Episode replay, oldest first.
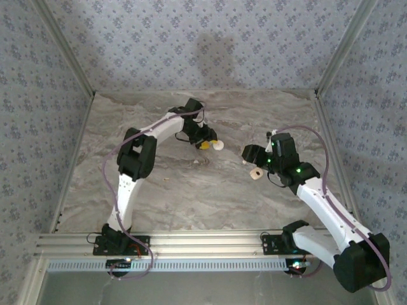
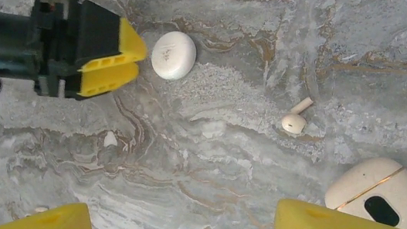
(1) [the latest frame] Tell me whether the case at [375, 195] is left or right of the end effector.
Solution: Right
